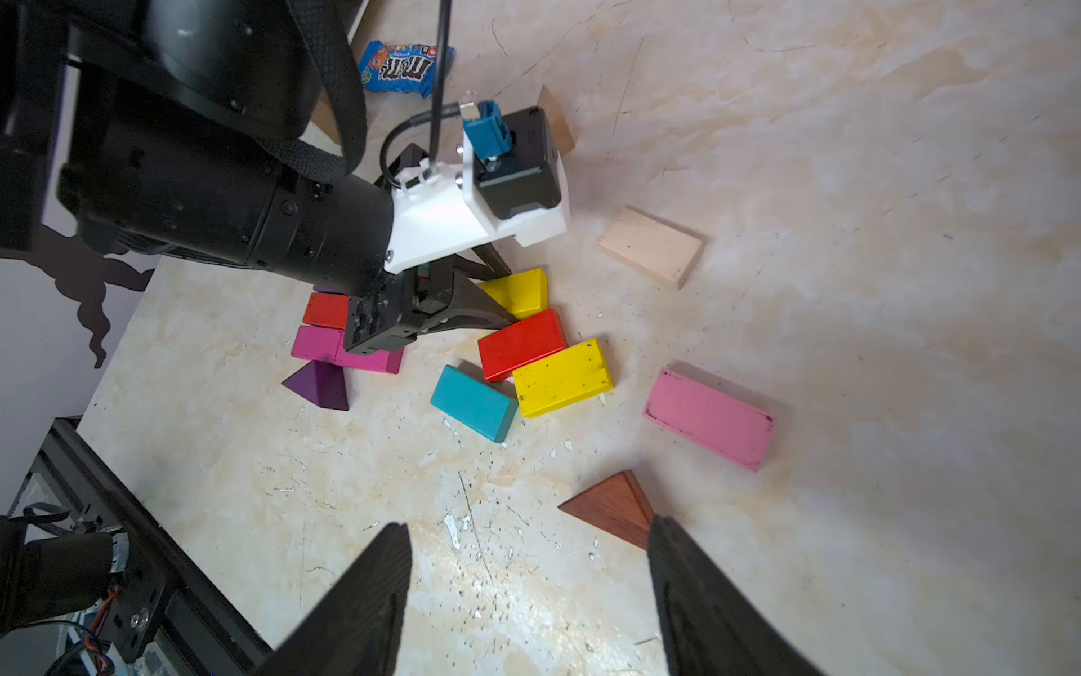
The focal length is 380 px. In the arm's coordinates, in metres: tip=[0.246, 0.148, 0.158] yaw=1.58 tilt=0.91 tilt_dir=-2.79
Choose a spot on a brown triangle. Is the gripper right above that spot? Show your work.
Brown triangle: pixel (615, 507)
Going straight down, the gripper lands at: (619, 513)
Offset right in the image: about -0.002 m
Offset up in the image: about 0.003 m
Image right, in the arm's axes = (cos(yaw), sin(yaw)) = (cos(1.58), sin(1.58)) = (-0.009, 1.000)
Image up, in the arm's axes = (-sin(yaw), cos(yaw)) = (-1.000, -0.009)
Move = offset right * image right + offset up * image up = -0.002 * (-0.009, 1.000) + 0.003 * (-1.000, -0.009) = (-0.003, -0.002) m
Goal = tip + move = (0.246, 0.148) + (-0.003, -0.002) = (0.243, 0.146) m
Distance to move = sqrt((-0.003)^2 + (-0.002)^2) = 0.004 m
Lined up (within 0.02 m)? 0.004 < 0.02, so yes
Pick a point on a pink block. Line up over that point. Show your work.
Pink block: pixel (709, 419)
Going straight down, the gripper lands at: (619, 513)
Offset right in the image: about 0.049 m
Offset up in the image: about 0.045 m
Image right, in the arm's axes = (cos(yaw), sin(yaw)) = (cos(1.58), sin(1.58)) = (-0.009, 1.000)
Image up, in the arm's axes = (-sin(yaw), cos(yaw)) = (-1.000, -0.009)
Move = offset right * image right + offset up * image up = 0.049 * (-0.009, 1.000) + 0.045 * (-1.000, -0.009) = (-0.045, 0.049) m
Goal = tip + move = (0.246, 0.148) + (-0.045, 0.049) = (0.201, 0.197) m
Distance to move = sqrt((-0.045)^2 + 0.049^2) = 0.067 m
Lined up before moving (within 0.02 m)? 0.067 >= 0.02, so no
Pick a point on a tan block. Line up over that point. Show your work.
Tan block: pixel (650, 247)
Going straight down, the gripper lands at: (619, 513)
Offset right in the image: about 0.029 m
Offset up in the image: about 0.150 m
Image right, in the arm's axes = (cos(yaw), sin(yaw)) = (cos(1.58), sin(1.58)) = (-0.009, 1.000)
Image up, in the arm's axes = (-sin(yaw), cos(yaw)) = (-1.000, -0.009)
Move = offset right * image right + offset up * image up = 0.029 * (-0.009, 1.000) + 0.150 * (-1.000, -0.009) = (-0.150, 0.028) m
Goal = tip + move = (0.246, 0.148) + (-0.150, 0.028) = (0.096, 0.176) m
Distance to move = sqrt((-0.150)^2 + 0.028^2) = 0.153 m
Lined up before moving (within 0.02 m)? 0.153 >= 0.02, so no
